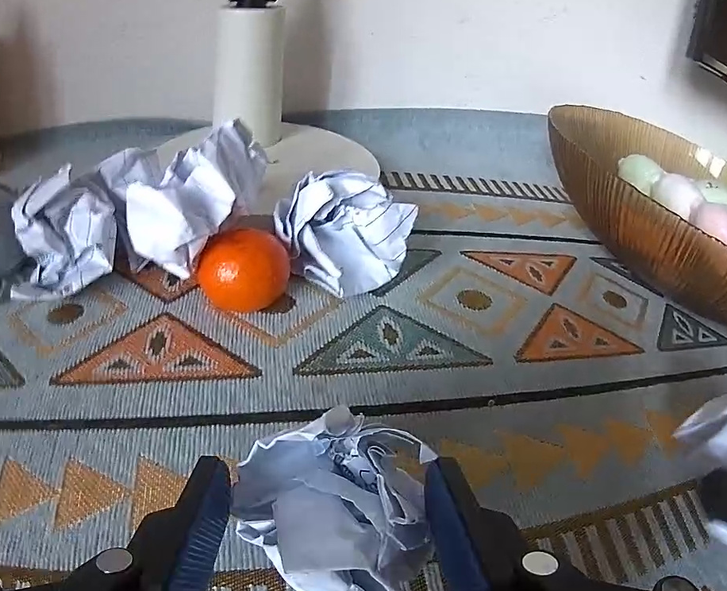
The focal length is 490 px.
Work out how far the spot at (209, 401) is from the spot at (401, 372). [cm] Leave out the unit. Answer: 7.8
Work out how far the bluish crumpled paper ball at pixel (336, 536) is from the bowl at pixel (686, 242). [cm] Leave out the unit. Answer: 22.5
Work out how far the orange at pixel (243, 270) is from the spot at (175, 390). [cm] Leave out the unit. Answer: 5.7
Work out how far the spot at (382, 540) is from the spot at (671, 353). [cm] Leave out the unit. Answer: 22.2
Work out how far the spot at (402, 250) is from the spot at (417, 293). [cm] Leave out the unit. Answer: 3.4
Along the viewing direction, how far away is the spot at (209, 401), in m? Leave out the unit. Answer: 0.172
